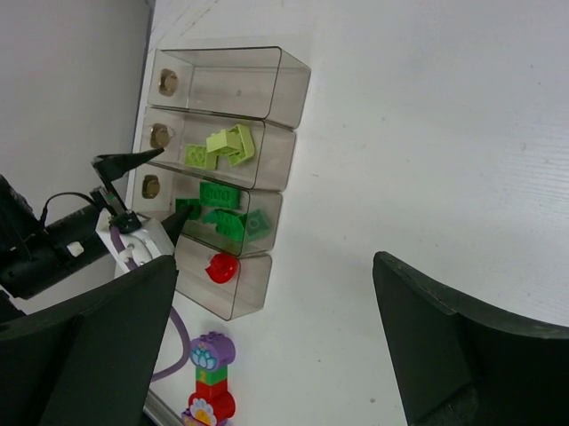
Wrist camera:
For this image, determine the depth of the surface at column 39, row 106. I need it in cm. ~59.4 centimetres
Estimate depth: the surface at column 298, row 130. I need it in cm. ~42.6 centimetres
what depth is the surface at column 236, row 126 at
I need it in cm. ~44.9 centimetres
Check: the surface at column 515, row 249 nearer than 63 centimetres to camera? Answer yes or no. yes
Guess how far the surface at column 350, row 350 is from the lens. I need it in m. ~0.383 metres
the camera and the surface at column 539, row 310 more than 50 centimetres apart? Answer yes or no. no
